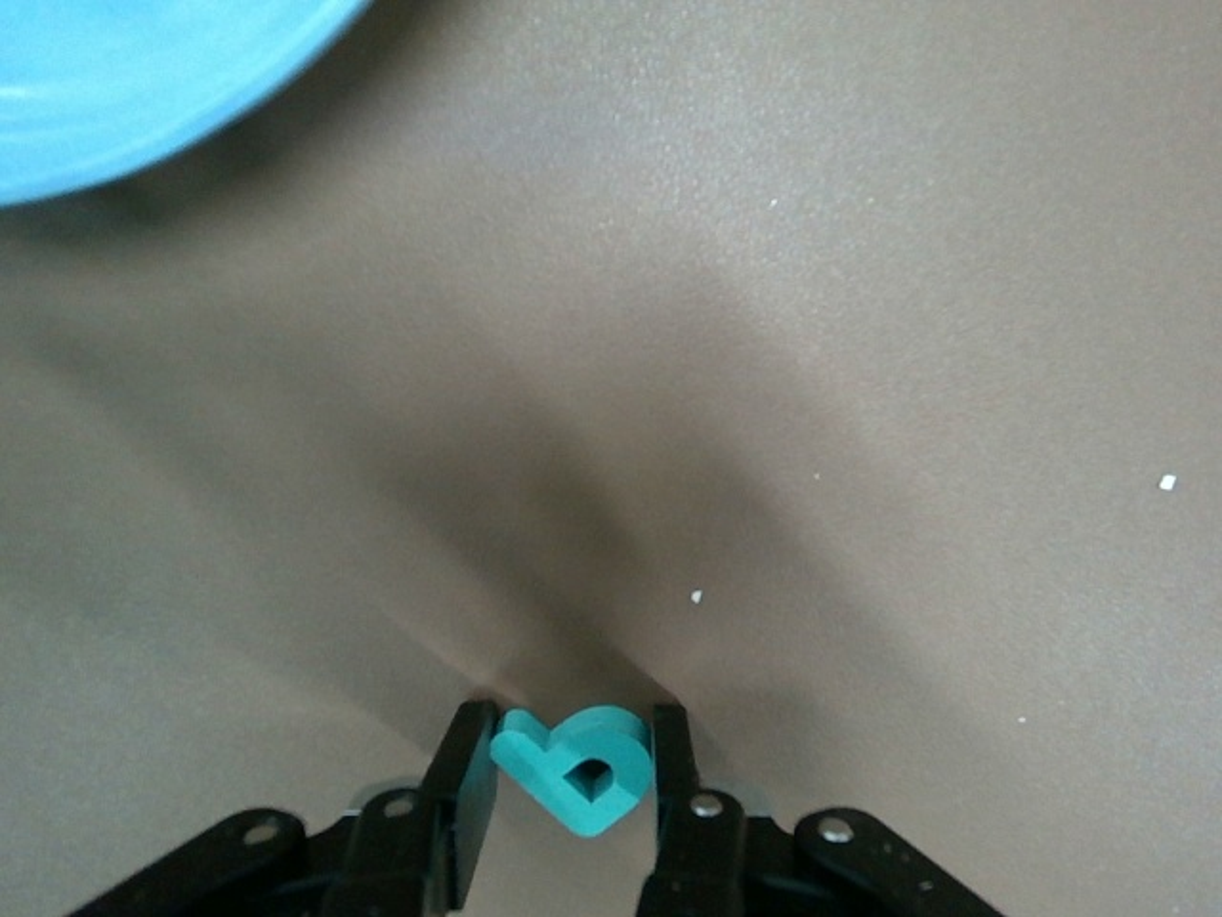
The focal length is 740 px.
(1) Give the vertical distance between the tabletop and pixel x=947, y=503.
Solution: 0 centimeters
